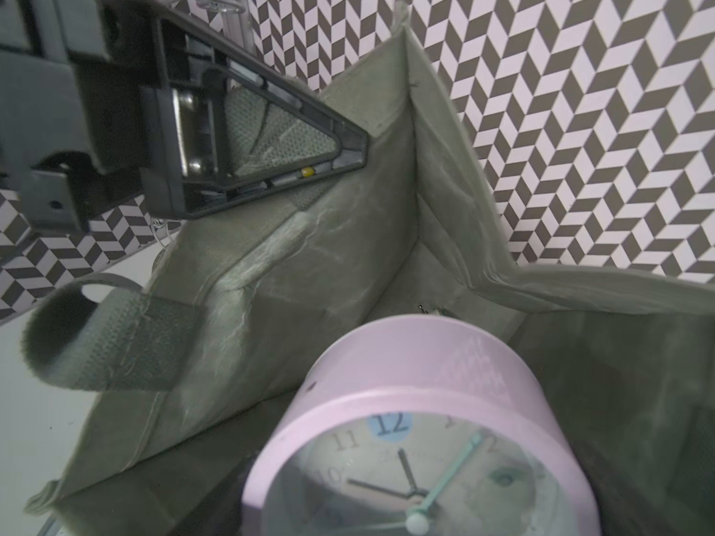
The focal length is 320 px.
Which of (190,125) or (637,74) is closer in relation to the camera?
(190,125)

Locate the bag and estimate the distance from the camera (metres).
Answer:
(313, 279), 0.226 metres

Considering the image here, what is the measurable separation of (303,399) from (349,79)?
13.1 cm

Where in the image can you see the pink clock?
[418,378]

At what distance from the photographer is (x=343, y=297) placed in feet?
0.919

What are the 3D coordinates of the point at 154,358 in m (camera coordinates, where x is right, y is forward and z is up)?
(-0.098, 0.166, -0.041)

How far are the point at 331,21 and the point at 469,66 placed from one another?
203mm

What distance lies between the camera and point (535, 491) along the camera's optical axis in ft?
0.235

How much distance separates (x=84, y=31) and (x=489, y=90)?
0.369 m

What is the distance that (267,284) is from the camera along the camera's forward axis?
19.6cm

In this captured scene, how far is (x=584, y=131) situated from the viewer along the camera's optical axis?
31.8 cm

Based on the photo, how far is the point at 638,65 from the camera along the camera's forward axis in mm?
269

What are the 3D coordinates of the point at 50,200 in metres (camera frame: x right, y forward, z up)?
(-0.092, 0.107, 0.019)

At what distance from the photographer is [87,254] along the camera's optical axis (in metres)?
0.537

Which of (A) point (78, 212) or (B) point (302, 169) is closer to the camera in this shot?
(A) point (78, 212)

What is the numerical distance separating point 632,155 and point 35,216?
43.1 cm

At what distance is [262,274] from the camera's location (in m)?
0.187

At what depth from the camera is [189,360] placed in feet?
0.609

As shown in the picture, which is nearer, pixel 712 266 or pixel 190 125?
pixel 190 125
